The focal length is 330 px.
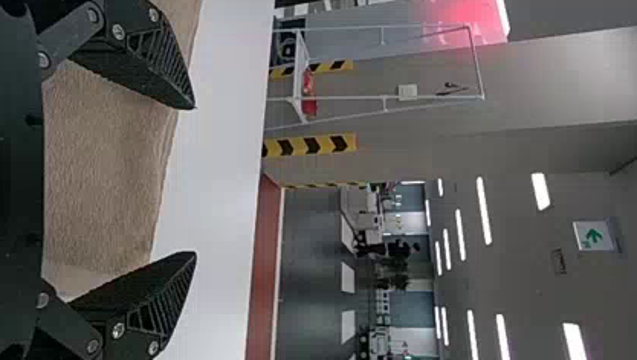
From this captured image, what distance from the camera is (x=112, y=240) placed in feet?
0.78

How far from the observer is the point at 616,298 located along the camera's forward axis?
8.492 ft

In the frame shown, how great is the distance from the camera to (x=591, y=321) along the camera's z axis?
2935 mm

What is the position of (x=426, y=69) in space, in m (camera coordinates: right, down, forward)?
(0.758, -0.774, 2.300)

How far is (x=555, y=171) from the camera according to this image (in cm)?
254.7

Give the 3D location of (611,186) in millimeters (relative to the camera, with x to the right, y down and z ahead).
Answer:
(2298, 54, 2556)

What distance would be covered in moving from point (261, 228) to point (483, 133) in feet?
5.83

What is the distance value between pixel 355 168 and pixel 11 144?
2540 millimetres

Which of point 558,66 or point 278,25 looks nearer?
point 558,66

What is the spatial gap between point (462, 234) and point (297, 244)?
587.8 centimetres

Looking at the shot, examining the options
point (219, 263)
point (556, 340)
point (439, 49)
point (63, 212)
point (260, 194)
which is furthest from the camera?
point (556, 340)

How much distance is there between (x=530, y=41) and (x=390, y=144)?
1.17 m

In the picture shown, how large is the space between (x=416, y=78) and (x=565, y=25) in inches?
85.18

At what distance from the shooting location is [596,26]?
9.090 feet

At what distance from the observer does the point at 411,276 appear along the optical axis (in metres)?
13.54

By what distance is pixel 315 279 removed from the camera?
442.2 centimetres

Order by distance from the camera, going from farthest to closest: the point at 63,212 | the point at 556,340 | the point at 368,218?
the point at 368,218 → the point at 556,340 → the point at 63,212

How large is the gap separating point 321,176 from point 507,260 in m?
3.89

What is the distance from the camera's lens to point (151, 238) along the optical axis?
27.4 cm

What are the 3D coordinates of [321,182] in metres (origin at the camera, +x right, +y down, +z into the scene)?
(0.027, 0.020, 2.919)

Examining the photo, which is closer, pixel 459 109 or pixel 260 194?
pixel 459 109

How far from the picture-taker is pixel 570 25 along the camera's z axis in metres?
3.15

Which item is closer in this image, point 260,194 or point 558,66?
point 558,66
